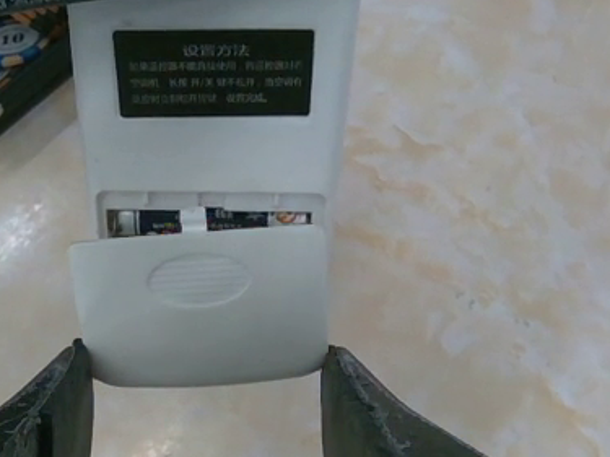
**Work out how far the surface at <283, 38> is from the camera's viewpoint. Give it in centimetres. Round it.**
13 cm.

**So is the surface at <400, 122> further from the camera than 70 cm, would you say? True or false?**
False.

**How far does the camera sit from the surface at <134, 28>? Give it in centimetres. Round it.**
13 cm.

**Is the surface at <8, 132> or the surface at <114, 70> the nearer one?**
The surface at <114, 70>.

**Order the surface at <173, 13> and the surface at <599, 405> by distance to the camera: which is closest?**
The surface at <173, 13>.

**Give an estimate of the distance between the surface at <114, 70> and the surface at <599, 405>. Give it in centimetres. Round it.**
30 cm.

